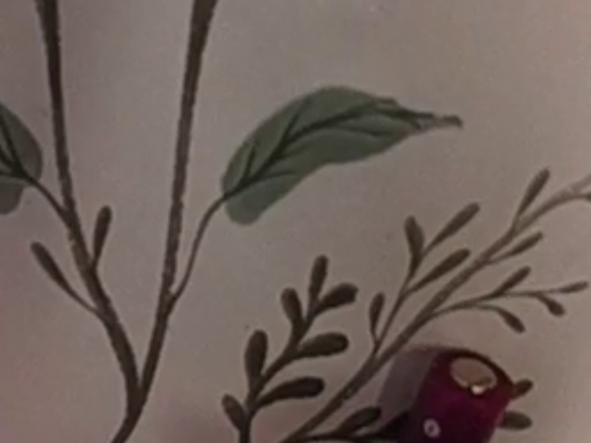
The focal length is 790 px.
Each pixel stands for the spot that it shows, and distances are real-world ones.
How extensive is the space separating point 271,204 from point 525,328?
0.109ft

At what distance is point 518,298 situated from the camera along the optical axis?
0.089 m

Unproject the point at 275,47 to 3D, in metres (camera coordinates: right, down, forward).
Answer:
(-0.002, -0.018, 0.080)

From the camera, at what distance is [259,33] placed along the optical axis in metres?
0.079

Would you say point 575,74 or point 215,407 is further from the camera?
point 215,407

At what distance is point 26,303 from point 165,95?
0.115 feet

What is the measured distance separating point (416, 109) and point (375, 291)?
0.073 feet

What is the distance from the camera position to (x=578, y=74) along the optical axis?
3.02 inches

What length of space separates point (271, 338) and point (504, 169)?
3.4cm

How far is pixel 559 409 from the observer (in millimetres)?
95

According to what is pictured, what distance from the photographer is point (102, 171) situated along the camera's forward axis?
0.088 m

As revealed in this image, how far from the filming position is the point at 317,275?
90 millimetres

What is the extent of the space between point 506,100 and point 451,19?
0.034ft

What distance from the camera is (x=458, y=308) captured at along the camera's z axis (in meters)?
0.090

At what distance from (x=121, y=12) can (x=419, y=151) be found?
0.035 metres

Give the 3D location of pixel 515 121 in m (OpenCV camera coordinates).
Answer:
(0.023, -0.010, 0.080)

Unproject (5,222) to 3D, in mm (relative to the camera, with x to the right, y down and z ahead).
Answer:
(-36, 1, 93)

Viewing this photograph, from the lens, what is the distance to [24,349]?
101 mm

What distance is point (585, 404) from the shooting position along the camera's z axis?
0.094m
